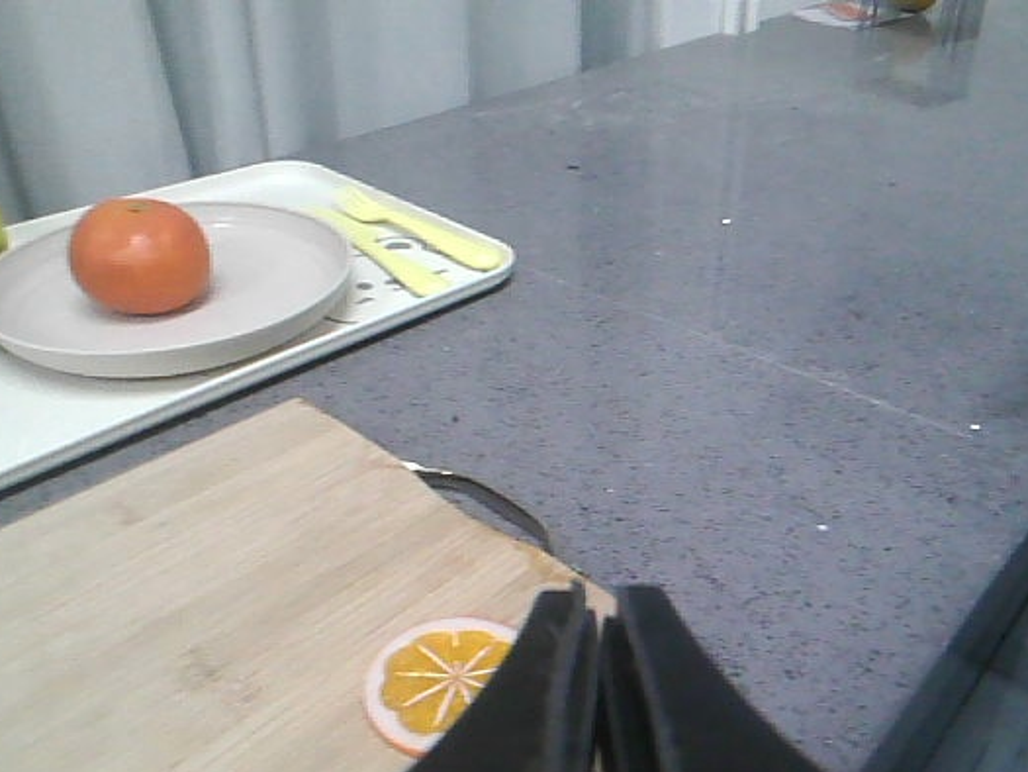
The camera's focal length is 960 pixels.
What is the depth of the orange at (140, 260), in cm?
52.1
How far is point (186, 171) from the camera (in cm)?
74.7
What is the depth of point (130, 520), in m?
0.383
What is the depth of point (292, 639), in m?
0.333
